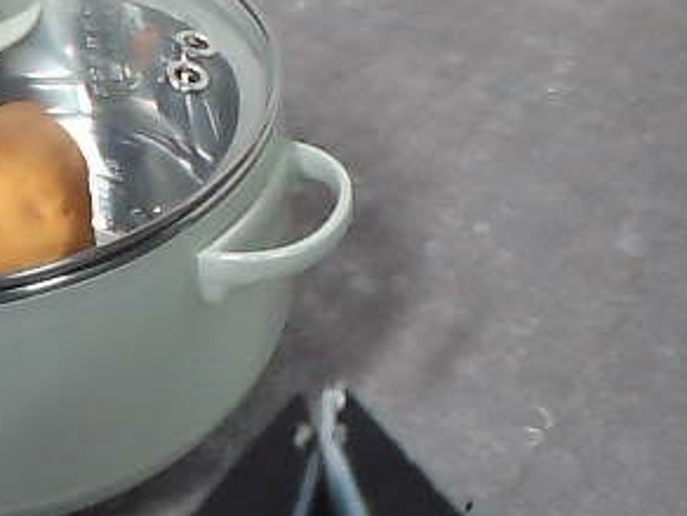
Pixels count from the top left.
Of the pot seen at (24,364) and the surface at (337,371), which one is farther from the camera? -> the surface at (337,371)
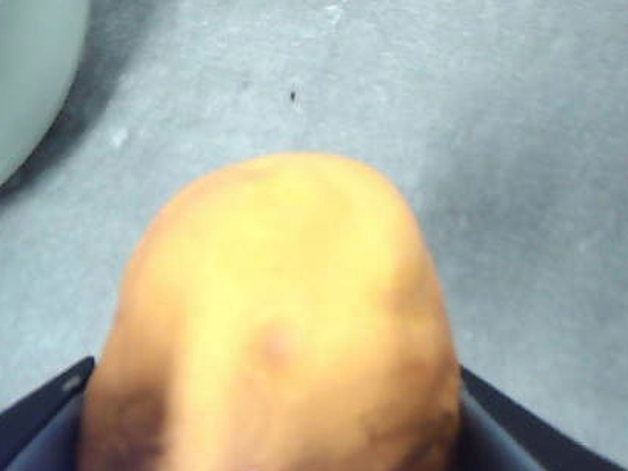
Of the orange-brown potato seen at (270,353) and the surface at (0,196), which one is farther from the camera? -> the surface at (0,196)
